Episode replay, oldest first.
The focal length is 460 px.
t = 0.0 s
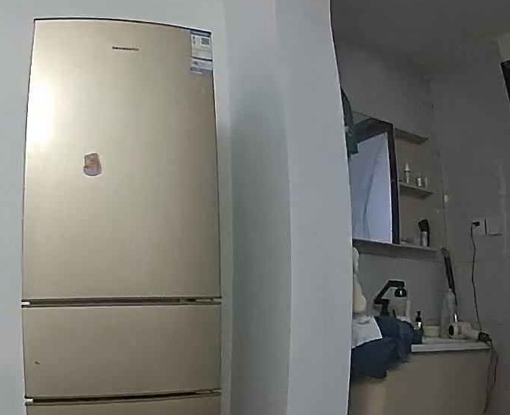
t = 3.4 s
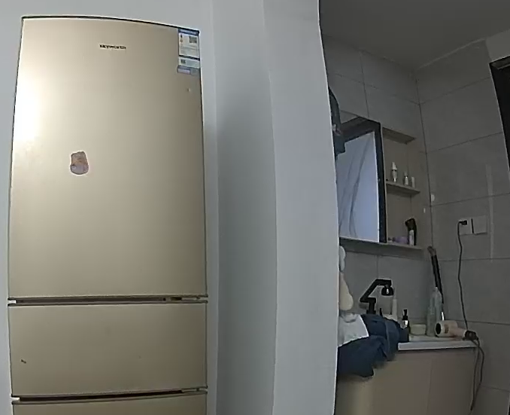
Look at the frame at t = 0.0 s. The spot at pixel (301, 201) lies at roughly 1.5 m from the camera.
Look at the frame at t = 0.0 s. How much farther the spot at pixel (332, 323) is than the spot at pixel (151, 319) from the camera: 0.3 m.
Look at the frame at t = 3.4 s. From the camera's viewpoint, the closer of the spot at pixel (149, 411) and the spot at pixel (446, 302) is the spot at pixel (149, 411).
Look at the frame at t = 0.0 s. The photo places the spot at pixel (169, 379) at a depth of 1.1 m.
